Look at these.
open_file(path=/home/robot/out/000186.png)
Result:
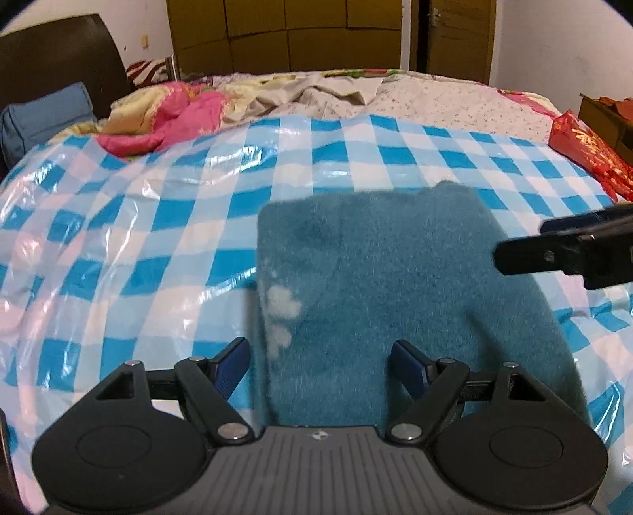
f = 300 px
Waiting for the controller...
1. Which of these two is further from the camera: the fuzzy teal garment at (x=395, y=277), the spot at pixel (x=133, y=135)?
The spot at pixel (x=133, y=135) sits farther back.
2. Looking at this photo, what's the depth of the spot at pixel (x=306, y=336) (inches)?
About 6 inches from the camera.
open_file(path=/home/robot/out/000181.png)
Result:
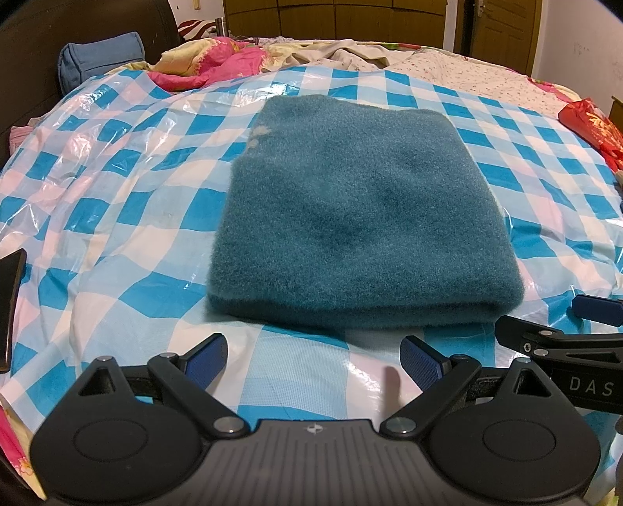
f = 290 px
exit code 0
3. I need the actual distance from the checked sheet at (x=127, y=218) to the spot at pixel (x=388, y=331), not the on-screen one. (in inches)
It comes to 11 inches.
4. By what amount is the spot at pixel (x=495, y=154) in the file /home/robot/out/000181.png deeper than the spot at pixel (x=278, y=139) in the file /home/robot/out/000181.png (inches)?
5 inches behind.
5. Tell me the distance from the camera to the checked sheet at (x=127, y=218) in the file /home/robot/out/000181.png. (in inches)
It's 11 inches away.
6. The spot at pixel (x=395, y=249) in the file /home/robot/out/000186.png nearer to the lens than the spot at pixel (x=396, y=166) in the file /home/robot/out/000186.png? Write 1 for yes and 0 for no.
1
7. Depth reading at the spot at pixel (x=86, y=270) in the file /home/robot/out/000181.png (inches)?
The depth is 10 inches.
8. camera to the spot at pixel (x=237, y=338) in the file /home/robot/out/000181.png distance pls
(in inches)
Its depth is about 6 inches.
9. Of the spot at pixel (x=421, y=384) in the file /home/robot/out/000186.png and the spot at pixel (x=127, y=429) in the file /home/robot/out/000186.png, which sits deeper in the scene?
I'd go with the spot at pixel (x=421, y=384) in the file /home/robot/out/000186.png.
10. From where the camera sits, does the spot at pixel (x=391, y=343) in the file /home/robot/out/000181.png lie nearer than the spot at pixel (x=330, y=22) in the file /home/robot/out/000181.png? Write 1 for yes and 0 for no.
1
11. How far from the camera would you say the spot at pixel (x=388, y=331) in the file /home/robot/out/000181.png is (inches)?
The camera is 7 inches from the spot at pixel (x=388, y=331) in the file /home/robot/out/000181.png.
